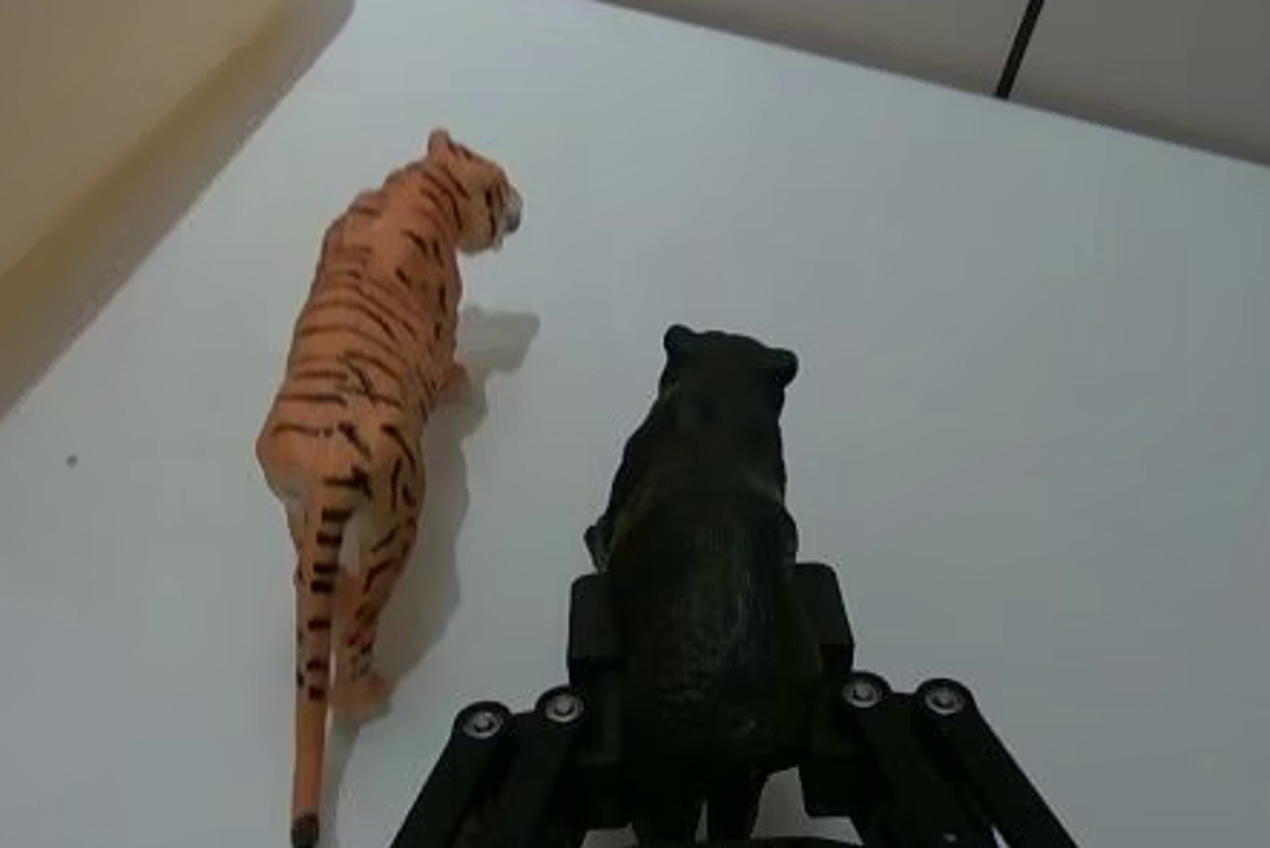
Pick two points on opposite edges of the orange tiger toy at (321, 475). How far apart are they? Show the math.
Real span ≈ 2.5 cm
Edges: (261, 458), (421, 503)
Span in the image = √((421 - 261)² + (503 - 458)²) = 166 px
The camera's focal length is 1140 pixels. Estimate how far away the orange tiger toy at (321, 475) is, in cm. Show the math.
Distance from the camera = focal length · real span / span in the image = 1140 · 2.5 / 166 = 17.2 cm
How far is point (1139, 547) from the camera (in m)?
0.24
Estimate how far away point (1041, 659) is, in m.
0.21
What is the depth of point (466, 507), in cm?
22.1
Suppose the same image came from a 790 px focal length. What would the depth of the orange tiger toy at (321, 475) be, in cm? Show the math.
Distance from the camera = focal length · real span / span in the image = 790 · 2.5 / 166 = 11.9 cm
